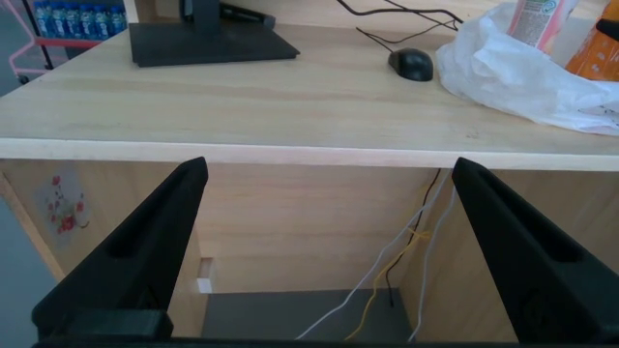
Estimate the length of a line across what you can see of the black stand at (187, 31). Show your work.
Physical span ≈ 22.5 cm
Opposite edges: (130, 35), (272, 27)
Span in pixels = sqrt((272 - 130)^2 + (35 - 27)^2) = 142 px
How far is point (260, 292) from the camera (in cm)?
117.3
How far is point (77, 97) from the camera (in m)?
0.313
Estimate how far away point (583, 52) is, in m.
0.404
